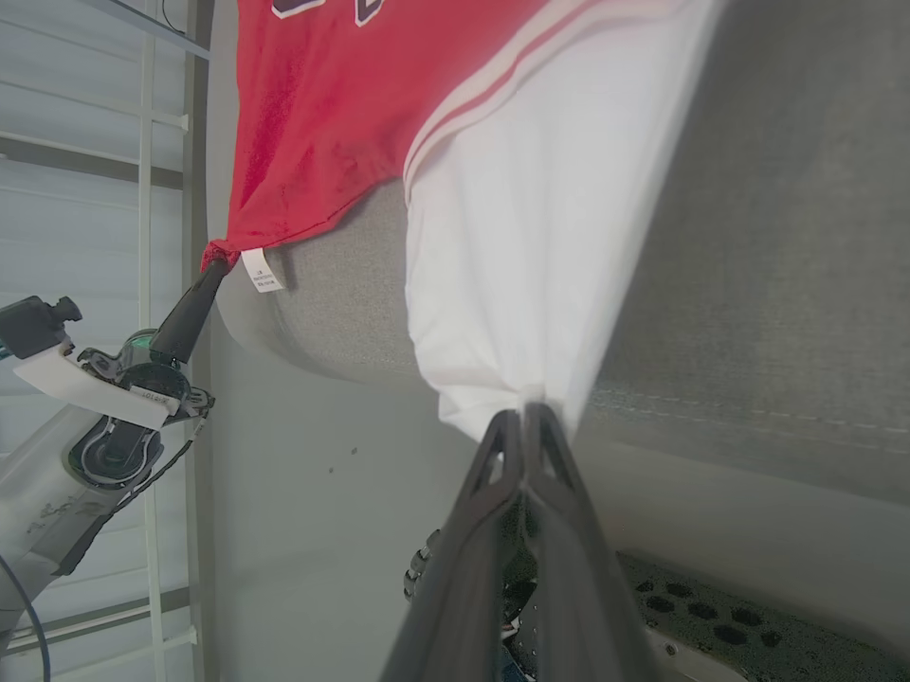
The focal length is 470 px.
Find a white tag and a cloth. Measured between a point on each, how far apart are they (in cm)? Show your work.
White tag: pixel (262, 276), depth ≈ 32.8 cm
Cloth: pixel (536, 190), depth ≈ 12.8 cm
Difference in the image plane ≈ 18.3 cm
Depth difference = 32.8 - 12.8 = 20.0 cm
Distance = sqrt(difference in the image plane^2 + depth difference^2) = sqrt(18.3^2 + 20.0^2) = 27.1 cm
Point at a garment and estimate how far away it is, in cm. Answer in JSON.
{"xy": [371, 74], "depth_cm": 20.8}
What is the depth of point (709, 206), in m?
0.12
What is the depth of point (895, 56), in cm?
8.6
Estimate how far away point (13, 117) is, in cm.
140.6
